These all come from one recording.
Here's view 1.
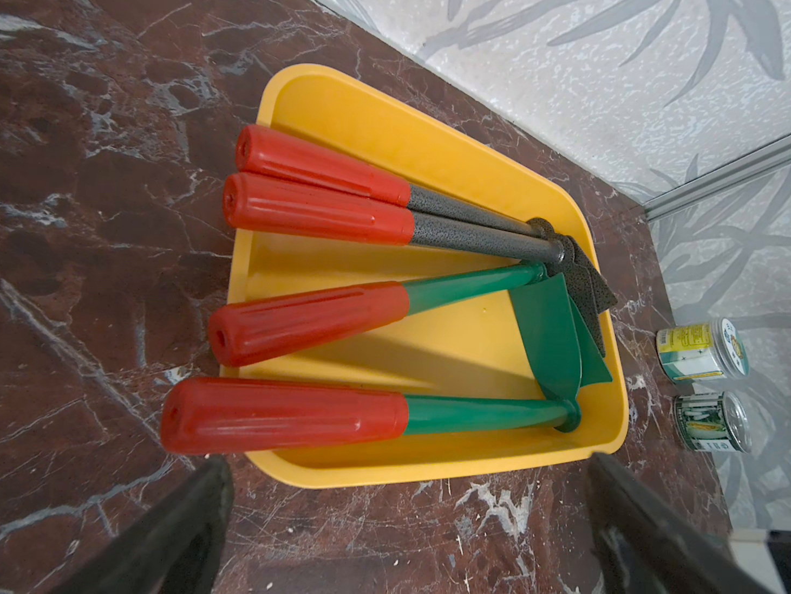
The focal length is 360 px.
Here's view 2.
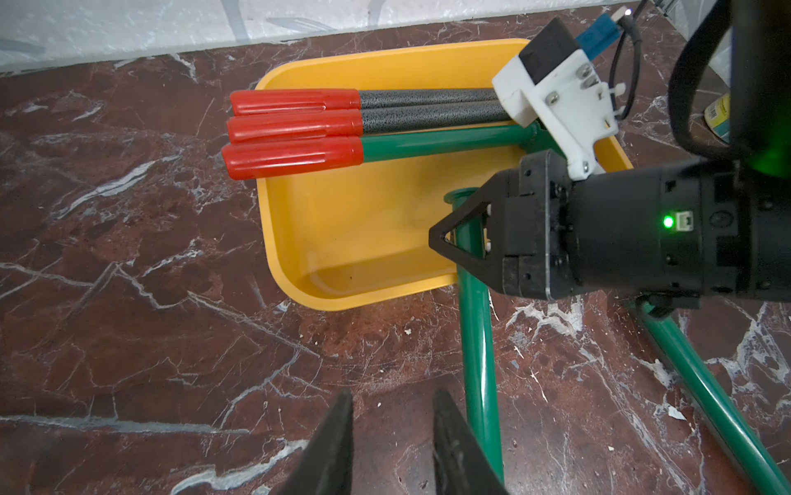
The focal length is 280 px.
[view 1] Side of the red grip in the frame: left.
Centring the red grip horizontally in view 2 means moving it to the right.
